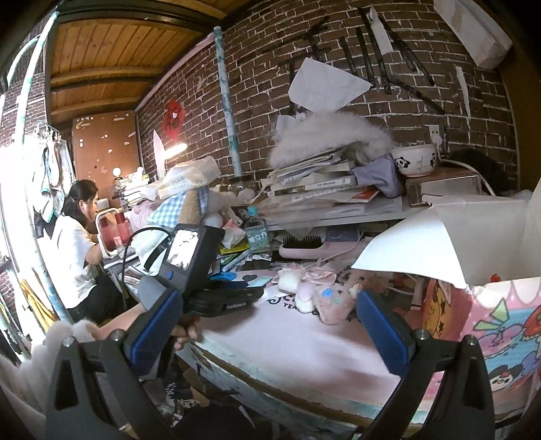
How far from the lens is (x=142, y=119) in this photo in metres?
1.40

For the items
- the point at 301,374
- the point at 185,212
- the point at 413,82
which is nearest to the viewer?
the point at 301,374

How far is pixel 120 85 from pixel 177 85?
1.487 ft

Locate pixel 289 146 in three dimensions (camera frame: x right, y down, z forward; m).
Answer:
(0.059, -0.244, 0.574)

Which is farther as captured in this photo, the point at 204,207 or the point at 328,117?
the point at 328,117

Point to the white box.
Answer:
(466,243)

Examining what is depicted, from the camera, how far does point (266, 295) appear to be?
329 millimetres

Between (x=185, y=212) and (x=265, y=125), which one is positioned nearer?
(x=185, y=212)

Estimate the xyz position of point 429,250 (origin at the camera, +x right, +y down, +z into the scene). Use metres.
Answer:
(0.101, 0.014, 0.102)

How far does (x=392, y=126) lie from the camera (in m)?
0.54

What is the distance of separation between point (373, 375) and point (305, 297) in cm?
14.8

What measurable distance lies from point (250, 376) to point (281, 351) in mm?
48

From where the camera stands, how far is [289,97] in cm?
70.7

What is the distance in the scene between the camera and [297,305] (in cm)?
28.1

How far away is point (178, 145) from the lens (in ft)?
3.91

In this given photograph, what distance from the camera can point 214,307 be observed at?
0.699 feet

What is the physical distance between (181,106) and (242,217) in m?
1.08

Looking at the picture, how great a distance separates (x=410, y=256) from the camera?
4.09 inches
